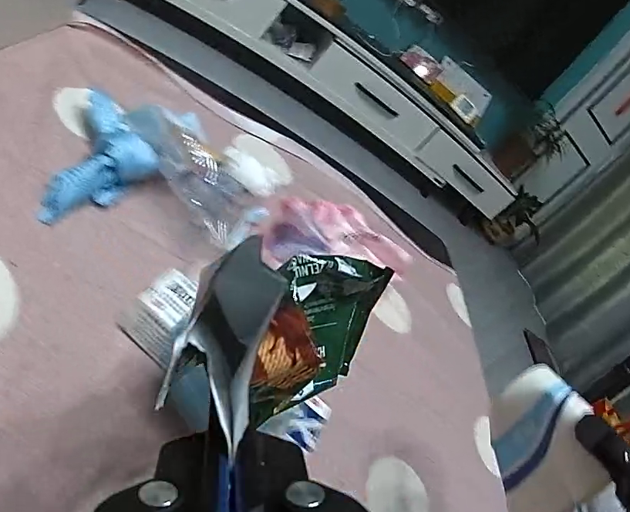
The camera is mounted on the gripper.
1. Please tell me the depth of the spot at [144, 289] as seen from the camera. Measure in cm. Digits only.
28.2
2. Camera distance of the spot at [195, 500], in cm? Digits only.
7.5
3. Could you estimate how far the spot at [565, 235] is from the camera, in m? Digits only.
2.600
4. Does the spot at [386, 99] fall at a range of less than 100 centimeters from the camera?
No
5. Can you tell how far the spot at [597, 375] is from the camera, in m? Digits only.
2.072
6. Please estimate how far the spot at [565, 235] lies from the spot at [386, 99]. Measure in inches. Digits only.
58.4
